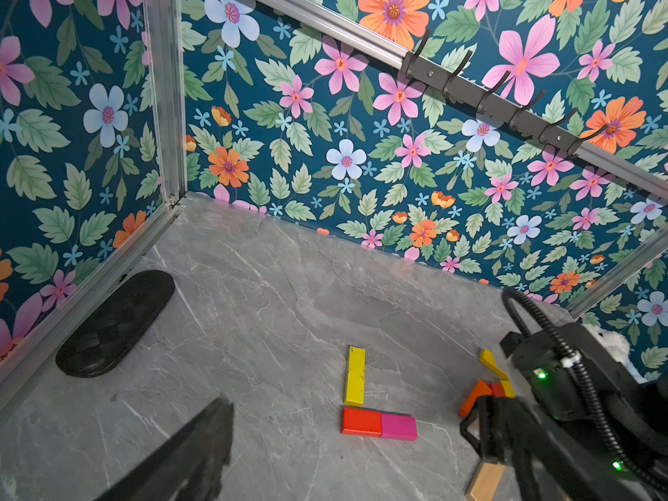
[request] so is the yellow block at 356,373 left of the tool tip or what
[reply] Yes.
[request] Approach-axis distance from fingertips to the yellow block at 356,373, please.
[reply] 10.6 inches.
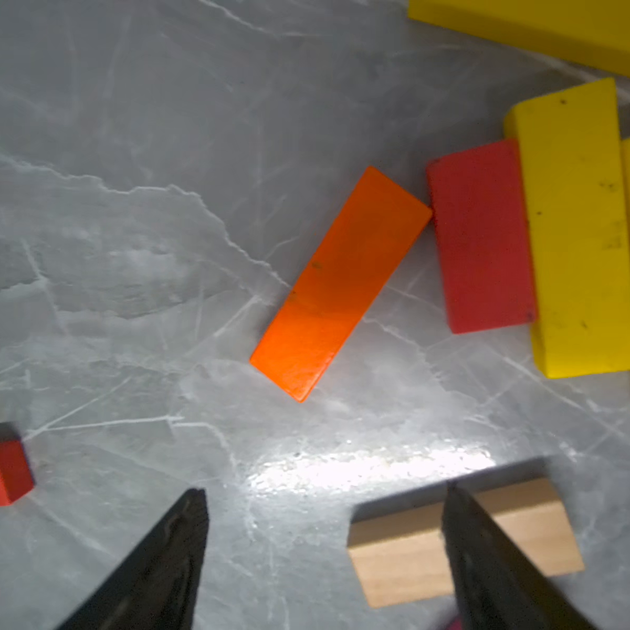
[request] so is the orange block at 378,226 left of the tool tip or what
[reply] No.
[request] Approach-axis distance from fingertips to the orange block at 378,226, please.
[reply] 2.7 inches.
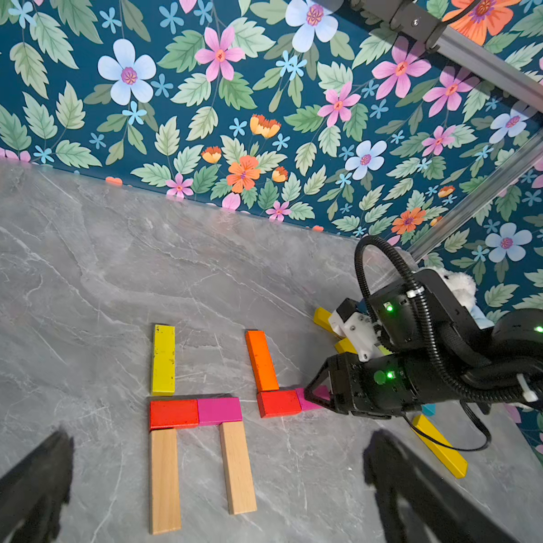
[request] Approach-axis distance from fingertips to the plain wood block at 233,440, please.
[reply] 7.4 inches.
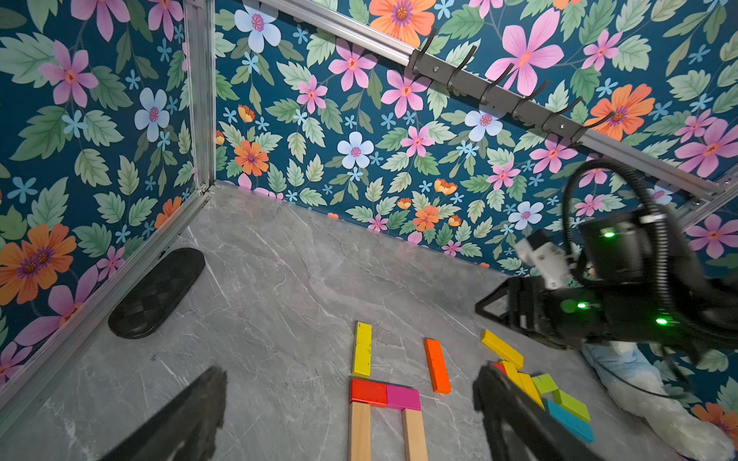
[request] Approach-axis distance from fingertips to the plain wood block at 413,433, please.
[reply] 6.2 inches.
